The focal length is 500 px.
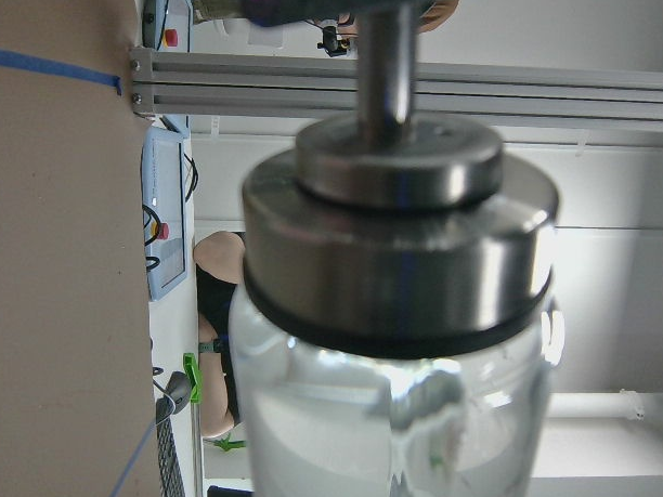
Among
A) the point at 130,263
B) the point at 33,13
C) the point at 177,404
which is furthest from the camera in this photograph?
the point at 177,404

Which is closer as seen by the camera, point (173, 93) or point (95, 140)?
point (95, 140)

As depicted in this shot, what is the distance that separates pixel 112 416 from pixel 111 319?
3.77 inches

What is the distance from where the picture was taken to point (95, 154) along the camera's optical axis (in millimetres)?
443

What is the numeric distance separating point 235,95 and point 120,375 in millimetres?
310

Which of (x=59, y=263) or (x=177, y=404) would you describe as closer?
(x=59, y=263)

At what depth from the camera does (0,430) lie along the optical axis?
313 millimetres

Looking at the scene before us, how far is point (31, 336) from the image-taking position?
0.348 meters

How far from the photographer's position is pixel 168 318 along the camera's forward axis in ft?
3.423

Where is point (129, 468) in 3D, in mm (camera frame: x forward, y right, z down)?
(545, -220, 239)

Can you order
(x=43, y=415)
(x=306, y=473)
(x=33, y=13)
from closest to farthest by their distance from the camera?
(x=306, y=473) < (x=33, y=13) < (x=43, y=415)

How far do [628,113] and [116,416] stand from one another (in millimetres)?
631

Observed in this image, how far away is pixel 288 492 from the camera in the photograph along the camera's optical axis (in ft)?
0.854

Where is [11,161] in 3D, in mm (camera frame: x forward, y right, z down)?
(320, -204, -55)

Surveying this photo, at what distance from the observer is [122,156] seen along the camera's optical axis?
1.661 ft

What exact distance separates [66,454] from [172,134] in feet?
2.247

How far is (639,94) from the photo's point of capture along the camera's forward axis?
541mm

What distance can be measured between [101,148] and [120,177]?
5.0 centimetres

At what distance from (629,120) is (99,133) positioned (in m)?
0.548

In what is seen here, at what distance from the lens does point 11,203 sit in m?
0.321

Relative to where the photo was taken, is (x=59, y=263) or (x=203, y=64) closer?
(x=59, y=263)

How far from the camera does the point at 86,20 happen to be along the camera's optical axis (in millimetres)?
418

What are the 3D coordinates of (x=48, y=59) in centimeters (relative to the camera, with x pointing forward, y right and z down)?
(36.0, -20.4, -13.6)
